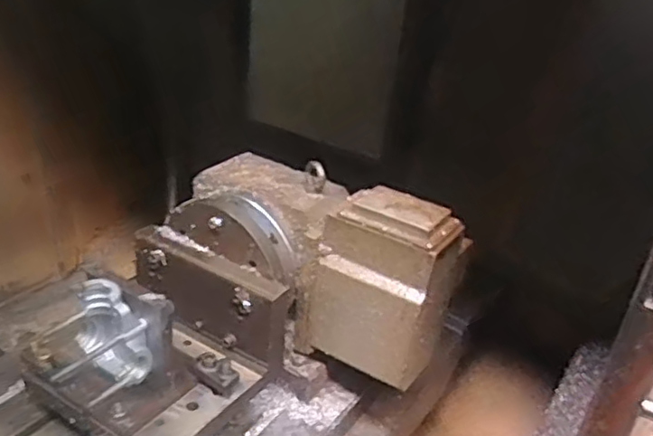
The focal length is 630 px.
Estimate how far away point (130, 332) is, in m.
0.877
